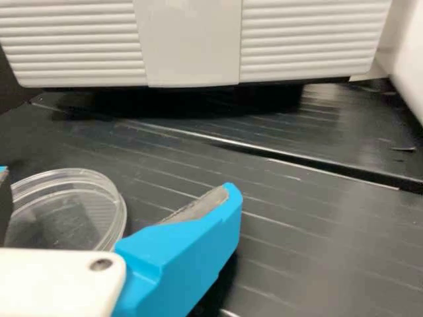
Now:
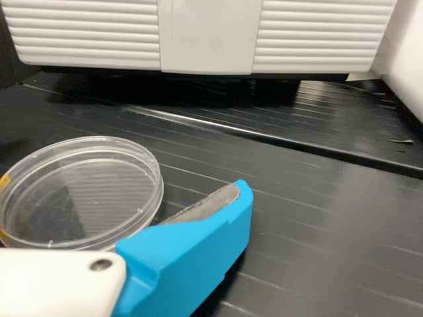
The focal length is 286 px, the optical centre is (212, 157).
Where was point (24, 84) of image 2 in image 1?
[32, 103]
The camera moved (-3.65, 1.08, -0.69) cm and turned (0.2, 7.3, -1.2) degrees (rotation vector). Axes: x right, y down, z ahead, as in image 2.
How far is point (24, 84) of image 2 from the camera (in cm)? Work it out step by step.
Match in image 1: (32, 103)
Lens distortion: small
Without the rotation = (32, 103) rotated by (-0.2, -7.3, 1.2) degrees = (-22, 94)
Disparity in x = -22 - 24 = -46 px
Pixels from centre = -22 - 212 = -234 px
Depth = (focal length * move right - pixels from centre * move ahead) / disparity = (286 * (-3.65) - (-234) * (-0.69)) / (-46) = (-1043.9 - 161.46) / (-46) = -1205.36 / (-46) = 26.2 cm
